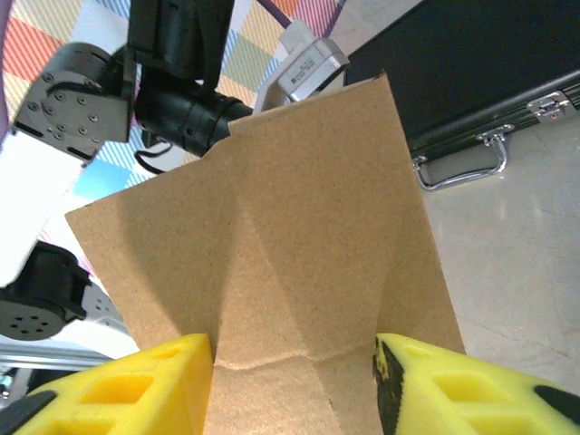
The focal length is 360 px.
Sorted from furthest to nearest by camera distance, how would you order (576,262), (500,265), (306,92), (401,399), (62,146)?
(500,265) → (576,262) → (62,146) → (306,92) → (401,399)

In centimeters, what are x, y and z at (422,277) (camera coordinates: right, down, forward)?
(3.5, 1.5, 9.1)

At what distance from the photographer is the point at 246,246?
8.7 centimetres

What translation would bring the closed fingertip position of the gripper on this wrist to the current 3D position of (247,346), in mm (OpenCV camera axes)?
(-11, -1, 1)

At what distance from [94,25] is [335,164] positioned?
726 mm

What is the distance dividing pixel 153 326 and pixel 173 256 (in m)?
0.020

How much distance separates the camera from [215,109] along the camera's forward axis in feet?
0.918

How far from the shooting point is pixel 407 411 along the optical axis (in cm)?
7.0

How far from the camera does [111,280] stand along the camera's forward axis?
0.089m

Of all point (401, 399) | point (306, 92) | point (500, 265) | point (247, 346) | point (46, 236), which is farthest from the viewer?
point (46, 236)

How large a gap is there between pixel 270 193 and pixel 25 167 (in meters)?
0.280

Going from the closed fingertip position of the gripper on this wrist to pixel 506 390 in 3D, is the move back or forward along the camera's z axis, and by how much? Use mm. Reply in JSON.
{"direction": "back", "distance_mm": 30}

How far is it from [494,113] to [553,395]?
1.113ft

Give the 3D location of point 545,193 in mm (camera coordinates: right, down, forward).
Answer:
(242, -24, 329)

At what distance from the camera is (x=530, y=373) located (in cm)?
29.7

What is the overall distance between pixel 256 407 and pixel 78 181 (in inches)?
29.05

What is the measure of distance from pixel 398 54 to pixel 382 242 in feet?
1.441

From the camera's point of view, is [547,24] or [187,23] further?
[547,24]

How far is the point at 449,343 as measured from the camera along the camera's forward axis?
0.096 m

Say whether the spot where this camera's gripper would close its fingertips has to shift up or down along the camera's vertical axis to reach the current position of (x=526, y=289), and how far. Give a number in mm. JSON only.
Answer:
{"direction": "down", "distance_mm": 29}

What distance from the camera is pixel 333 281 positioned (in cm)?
9.0

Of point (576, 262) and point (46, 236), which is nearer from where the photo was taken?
point (576, 262)

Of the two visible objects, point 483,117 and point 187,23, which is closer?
point 187,23

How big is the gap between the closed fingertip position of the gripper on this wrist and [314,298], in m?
0.016

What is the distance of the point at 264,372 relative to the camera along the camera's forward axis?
95 millimetres

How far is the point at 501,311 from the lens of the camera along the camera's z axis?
1.078 ft

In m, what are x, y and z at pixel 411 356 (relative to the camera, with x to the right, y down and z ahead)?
(0.027, 0.030, 0.076)
